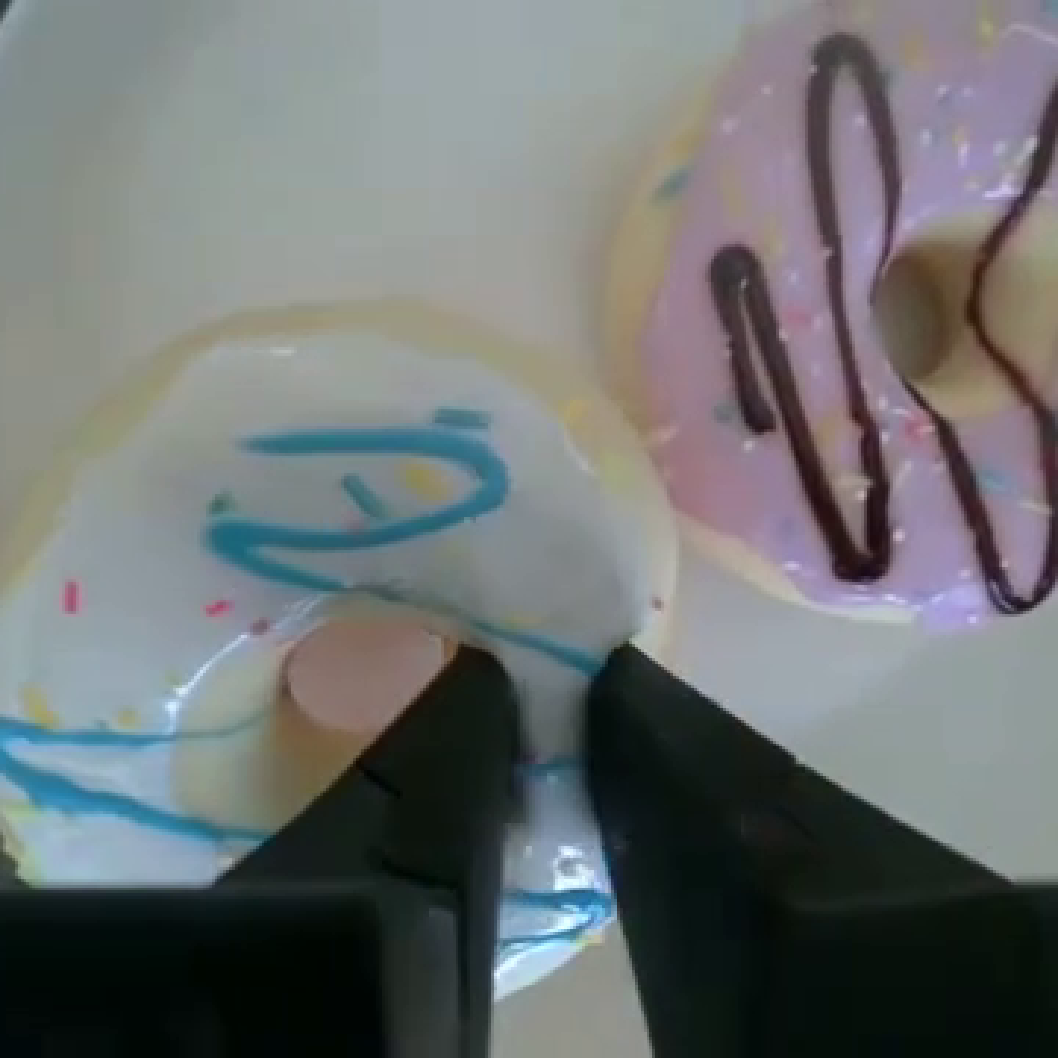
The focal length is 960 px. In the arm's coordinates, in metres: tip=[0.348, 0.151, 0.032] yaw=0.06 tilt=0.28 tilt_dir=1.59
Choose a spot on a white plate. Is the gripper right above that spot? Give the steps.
White plate: at (160, 204)
Spot straight below the gripper: (568, 693)
Offset right in the image ≈ -0.053 m
Offset up in the image ≈ 0.061 m
Image right, in the arm's axes = (cos(yaw), sin(yaw)) = (cos(0.06), sin(0.06)) = (0.998, 0.060)
Image up, in the arm's axes = (-sin(yaw), cos(yaw)) = (-0.060, 0.998)
Move = offset right * image right + offset up * image up = -0.053 * (0.998, 0.060) + 0.061 * (-0.060, 0.998) = (-0.057, 0.058) m
New position = tip + move = (0.348, 0.151) + (-0.057, 0.058) = (0.291, 0.209) m
Distance to move = sqrt((-0.057)^2 + 0.058^2) = 0.081 m
Lined up (within 0.02 m)? 0.081 >= 0.02, so no
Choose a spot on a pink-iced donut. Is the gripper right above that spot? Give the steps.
Pink-iced donut: at (950, 142)
Spot straight below the gripper: (568, 693)
Offset right in the image ≈ 0.046 m
Offset up in the image ≈ 0.064 m
Image right, in the arm's axes = (cos(yaw), sin(yaw)) = (cos(0.06), sin(0.06)) = (0.998, 0.060)
Image up, in the arm's axes = (-sin(yaw), cos(yaw)) = (-0.060, 0.998)
Move = offset right * image right + offset up * image up = 0.046 * (0.998, 0.060) + 0.064 * (-0.060, 0.998) = (0.042, 0.067) m
New position = tip + move = (0.348, 0.151) + (0.042, 0.067) = (0.390, 0.218) m
Distance to move = sqrt(0.042^2 + 0.067^2) = 0.079 m
Lined up (within 0.02 m)? 0.079 >= 0.02, so no
